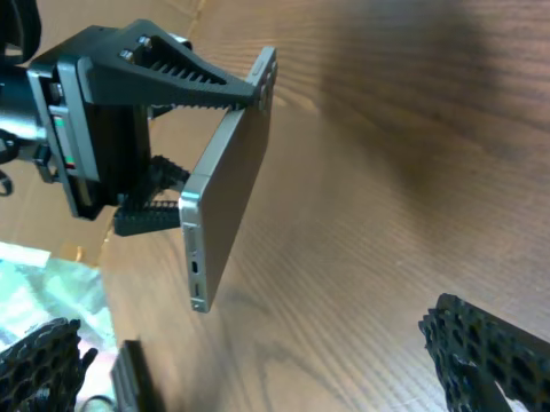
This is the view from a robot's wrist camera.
how far the surface at (69,282) from the surface at (108,343)
(Unit: meters) Return JSON.
Answer:
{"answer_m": 0.207}
how far the surface at (236,191) from the surface at (190,79)
(Unit: meters) Return JSON.
Answer:
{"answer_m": 0.061}
how far the surface at (16,90) from the surface at (401,264)
(Unit: meters) Return JSON.
Answer:
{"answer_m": 0.250}
what is distance of the surface at (190,79) to the camera
(Unit: meters) Return JSON.
Answer:
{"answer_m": 0.184}
Say whether the surface at (45,243) sits closer to the lens than the surface at (108,343) does. Return JSON.
Answer:
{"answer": true}
